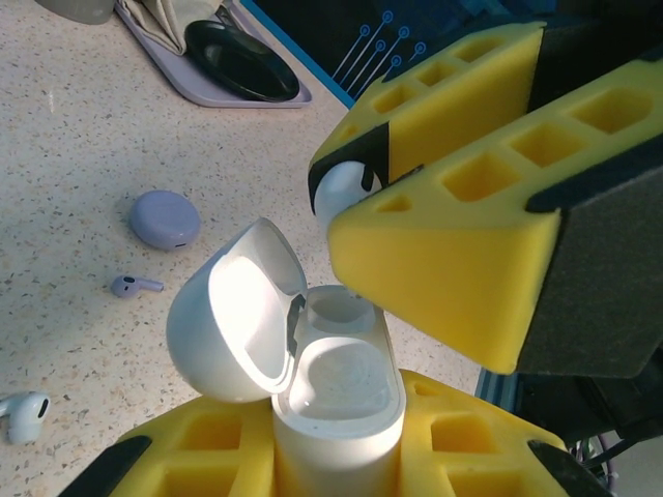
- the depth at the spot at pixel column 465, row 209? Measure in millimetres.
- 63 millimetres.
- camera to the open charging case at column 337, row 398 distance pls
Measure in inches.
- 2.6 inches.
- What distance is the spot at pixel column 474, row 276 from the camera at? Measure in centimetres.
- 6.4 centimetres.
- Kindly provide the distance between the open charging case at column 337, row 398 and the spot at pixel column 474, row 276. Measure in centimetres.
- 3.0 centimetres.
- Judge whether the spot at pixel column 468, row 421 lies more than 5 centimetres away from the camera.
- Yep.
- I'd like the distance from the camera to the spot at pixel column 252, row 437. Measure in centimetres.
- 6.2 centimetres.
